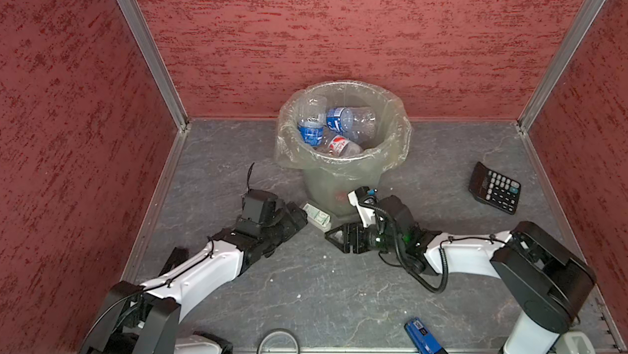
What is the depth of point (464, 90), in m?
1.168
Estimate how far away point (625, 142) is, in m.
0.842
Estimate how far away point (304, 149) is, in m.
0.792
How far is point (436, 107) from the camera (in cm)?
122.6
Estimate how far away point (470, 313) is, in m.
0.848
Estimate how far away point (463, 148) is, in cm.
116.6
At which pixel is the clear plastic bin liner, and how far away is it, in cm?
(388, 143), 80.1 cm
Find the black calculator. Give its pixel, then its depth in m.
(505, 192), 1.039 m
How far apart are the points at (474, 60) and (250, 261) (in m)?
0.853
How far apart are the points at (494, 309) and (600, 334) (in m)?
0.236
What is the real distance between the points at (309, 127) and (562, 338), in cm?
72.9
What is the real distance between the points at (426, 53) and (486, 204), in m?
0.468
